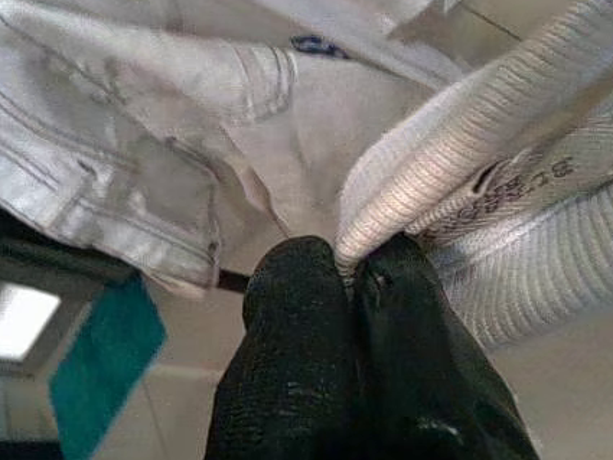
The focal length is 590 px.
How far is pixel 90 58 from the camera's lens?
29.5cm

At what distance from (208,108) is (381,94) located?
103 millimetres

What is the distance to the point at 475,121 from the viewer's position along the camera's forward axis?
0.075 metres

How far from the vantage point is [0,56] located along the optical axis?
286mm

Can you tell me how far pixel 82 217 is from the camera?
14.42 inches

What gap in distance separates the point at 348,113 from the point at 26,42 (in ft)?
0.573

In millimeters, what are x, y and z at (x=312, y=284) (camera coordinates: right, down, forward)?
(1, 7, 73)

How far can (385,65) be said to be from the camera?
0.344 m

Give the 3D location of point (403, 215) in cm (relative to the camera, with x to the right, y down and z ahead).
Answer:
(1.3, -0.2, 7.8)

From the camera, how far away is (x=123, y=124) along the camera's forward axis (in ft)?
1.184

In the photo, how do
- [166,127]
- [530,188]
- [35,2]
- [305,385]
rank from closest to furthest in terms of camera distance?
[305,385]
[530,188]
[35,2]
[166,127]

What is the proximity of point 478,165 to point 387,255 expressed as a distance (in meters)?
0.018

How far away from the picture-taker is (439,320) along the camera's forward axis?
6.6cm

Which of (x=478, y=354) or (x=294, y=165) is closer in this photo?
(x=478, y=354)

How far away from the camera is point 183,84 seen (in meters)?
0.302

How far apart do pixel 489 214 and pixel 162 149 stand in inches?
13.53

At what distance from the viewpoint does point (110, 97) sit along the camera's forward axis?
1.099 feet

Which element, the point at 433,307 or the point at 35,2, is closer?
the point at 433,307

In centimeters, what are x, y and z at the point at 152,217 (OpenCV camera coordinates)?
(-11.1, -0.9, 41.6)

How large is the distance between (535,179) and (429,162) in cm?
1.6

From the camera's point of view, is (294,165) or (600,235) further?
(294,165)

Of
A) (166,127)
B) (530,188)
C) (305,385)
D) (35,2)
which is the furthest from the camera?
(166,127)

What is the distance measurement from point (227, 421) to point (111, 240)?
0.366m
